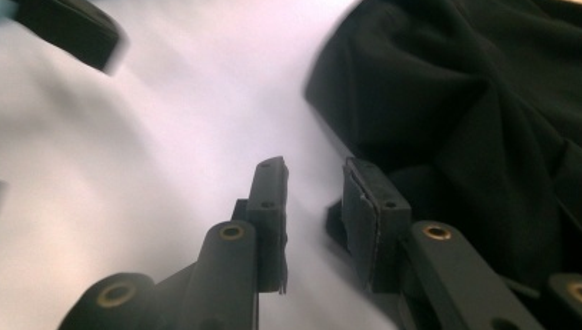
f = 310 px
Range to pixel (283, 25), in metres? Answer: 0.206
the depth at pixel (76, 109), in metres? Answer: 0.159
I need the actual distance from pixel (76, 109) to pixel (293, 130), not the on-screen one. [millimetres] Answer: 113
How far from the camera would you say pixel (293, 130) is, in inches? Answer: 6.3
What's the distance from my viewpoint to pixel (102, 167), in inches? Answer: 5.6
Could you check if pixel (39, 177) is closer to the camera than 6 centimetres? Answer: No
